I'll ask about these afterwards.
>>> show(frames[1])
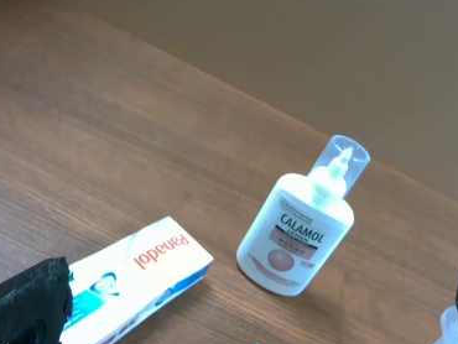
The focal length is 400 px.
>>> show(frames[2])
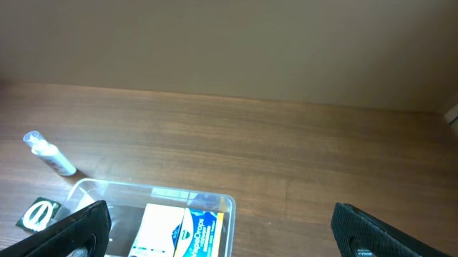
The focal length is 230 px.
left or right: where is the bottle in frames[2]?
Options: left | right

left

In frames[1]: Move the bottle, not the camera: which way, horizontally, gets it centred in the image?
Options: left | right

left

